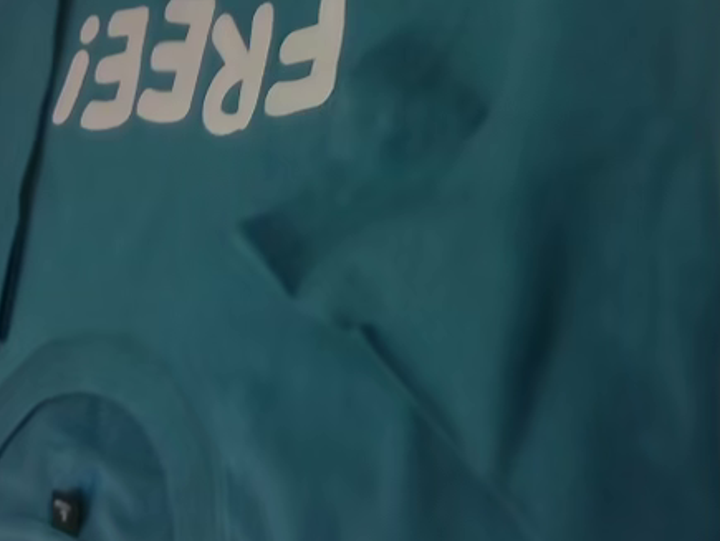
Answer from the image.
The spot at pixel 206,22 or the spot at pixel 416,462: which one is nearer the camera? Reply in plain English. The spot at pixel 416,462 is closer.
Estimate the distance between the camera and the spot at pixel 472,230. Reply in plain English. Approximately 258 millimeters.
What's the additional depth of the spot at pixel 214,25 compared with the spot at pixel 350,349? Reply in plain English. Roughly 92 millimeters.
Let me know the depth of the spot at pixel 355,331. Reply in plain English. That's 291 millimeters.
